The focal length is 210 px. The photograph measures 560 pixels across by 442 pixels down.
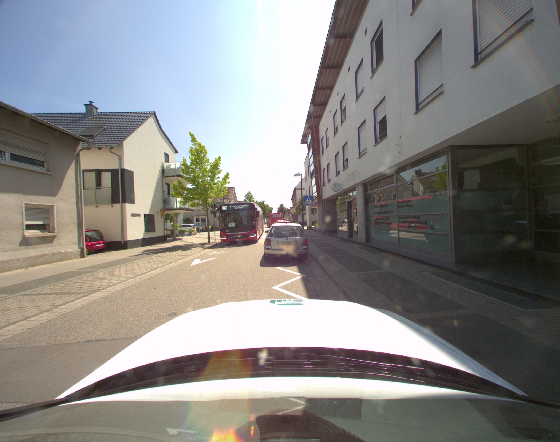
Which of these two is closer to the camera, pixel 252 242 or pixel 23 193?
pixel 23 193

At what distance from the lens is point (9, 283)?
20.3 ft

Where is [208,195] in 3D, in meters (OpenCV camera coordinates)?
(-5.59, -1.78, 15.59)

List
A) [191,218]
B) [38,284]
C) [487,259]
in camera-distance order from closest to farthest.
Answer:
[487,259]
[38,284]
[191,218]

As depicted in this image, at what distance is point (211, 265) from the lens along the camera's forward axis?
7450mm

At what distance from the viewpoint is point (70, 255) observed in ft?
33.2

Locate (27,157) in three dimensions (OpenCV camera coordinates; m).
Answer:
(-10.51, -2.53, 8.58)

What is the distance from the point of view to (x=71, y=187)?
33.9ft

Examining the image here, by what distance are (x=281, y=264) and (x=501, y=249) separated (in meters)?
6.24

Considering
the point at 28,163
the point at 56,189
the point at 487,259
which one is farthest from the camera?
the point at 28,163

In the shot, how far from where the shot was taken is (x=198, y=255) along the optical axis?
408 inches

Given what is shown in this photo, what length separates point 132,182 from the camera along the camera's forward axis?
48.3 feet

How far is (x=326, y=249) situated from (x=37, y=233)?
12.7 metres

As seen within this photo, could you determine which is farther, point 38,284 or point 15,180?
point 15,180

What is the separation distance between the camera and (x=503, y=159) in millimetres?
6156

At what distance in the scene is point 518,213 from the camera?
18.6 feet

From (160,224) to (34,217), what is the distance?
9.37 m

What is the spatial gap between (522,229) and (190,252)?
13142mm

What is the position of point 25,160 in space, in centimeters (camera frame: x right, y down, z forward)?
(-1296, -294, 1049)

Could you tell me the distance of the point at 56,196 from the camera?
961 cm

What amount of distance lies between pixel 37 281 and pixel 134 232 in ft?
29.2

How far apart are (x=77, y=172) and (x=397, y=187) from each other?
15.2 meters
